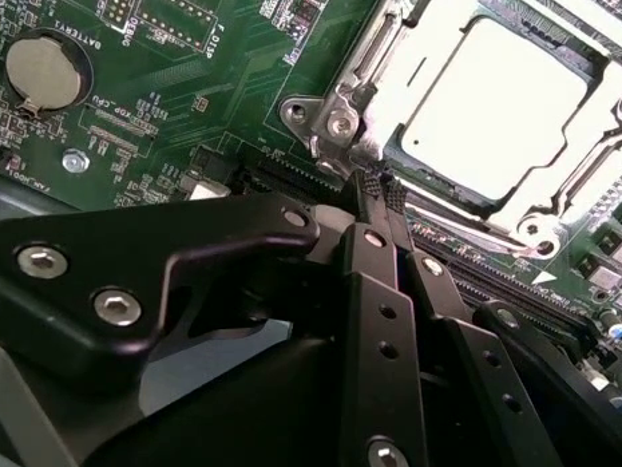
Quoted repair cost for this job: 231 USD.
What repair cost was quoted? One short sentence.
The quoted repair cost is 231 USD.
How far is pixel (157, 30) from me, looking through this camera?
14.4 centimetres.
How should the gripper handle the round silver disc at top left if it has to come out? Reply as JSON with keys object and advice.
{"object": "coin cell battery", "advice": "Release the retaining clip, lift it gently by the edge, and don't bridge its terminals with metal."}
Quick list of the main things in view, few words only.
Motherboard, coin cell, CPU socket, long black slots, gripper, screws
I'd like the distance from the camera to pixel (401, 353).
8.4 centimetres.
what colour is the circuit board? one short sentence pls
The circuit board is green.
